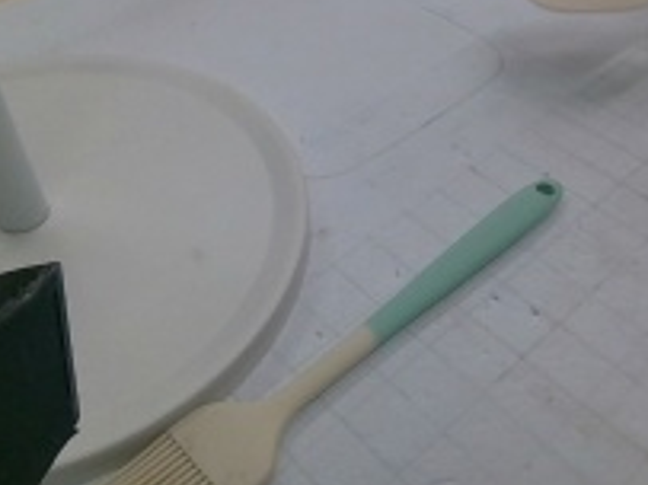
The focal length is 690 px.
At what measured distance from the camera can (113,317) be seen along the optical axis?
22.4 cm

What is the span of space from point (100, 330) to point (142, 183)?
69 millimetres

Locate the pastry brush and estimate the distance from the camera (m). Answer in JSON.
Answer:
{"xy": [343, 365], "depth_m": 0.219}

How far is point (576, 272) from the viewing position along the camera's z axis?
0.818 feet

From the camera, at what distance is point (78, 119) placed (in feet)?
0.96

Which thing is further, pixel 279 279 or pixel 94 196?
pixel 94 196

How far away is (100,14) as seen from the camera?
37.0cm

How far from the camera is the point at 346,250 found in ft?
0.84

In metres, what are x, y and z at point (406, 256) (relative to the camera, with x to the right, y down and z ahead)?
(0.030, 0.005, 0.254)

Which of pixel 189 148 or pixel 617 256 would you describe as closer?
pixel 617 256

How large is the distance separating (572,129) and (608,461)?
158mm

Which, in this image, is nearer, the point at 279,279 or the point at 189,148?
the point at 279,279

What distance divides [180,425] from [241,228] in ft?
0.26

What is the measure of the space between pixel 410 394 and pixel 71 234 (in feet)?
0.43

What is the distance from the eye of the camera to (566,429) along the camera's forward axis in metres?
0.21

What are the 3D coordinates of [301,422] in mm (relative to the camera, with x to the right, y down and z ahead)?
(-7, 55, 209)

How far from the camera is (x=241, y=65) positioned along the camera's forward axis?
0.34m

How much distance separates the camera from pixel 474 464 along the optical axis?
0.656 ft
